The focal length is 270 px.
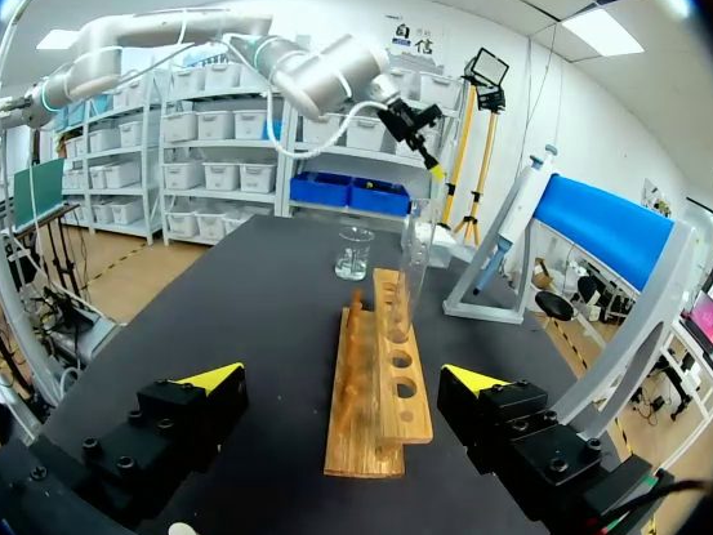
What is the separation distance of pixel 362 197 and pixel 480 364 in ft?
5.324

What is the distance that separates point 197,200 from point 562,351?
11.248 ft

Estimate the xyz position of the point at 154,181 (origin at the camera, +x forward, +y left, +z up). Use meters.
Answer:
(2.053, 1.993, 0.877)

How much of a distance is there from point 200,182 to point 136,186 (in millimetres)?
825

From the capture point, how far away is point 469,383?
0.267ft

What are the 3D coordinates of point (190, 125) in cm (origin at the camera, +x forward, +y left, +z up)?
(163.5, 129.1, 113.1)

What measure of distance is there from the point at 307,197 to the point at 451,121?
1221 millimetres

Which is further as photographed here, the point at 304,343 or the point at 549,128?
the point at 549,128

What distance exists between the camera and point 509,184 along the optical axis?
2246 millimetres

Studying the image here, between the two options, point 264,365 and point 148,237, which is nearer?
point 264,365

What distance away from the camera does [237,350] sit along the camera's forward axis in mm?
298

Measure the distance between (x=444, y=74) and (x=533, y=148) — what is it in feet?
3.650

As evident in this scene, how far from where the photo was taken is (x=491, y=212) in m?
2.367

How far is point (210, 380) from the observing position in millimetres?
78

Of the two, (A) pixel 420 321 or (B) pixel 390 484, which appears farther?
(A) pixel 420 321

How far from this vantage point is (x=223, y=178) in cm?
190.0

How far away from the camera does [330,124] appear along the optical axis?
1.706 meters

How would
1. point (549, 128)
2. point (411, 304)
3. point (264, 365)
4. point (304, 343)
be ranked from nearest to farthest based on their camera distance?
point (411, 304) < point (264, 365) < point (304, 343) < point (549, 128)

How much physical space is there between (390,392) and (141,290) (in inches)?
80.37

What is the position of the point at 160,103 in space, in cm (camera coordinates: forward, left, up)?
(172.4, 183.2, 158.0)

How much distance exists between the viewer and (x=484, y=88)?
1.580 metres

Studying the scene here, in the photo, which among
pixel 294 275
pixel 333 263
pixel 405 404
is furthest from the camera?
pixel 333 263

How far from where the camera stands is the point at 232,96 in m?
1.742
